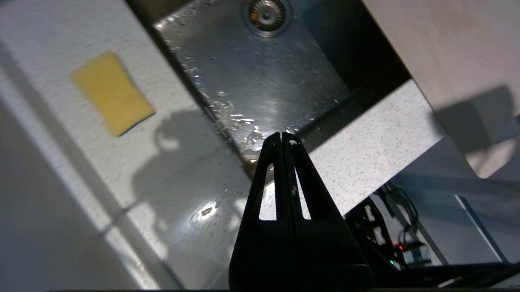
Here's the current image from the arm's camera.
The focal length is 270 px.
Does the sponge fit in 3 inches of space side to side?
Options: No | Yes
Yes
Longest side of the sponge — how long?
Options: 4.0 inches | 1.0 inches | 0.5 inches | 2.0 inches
4.0 inches
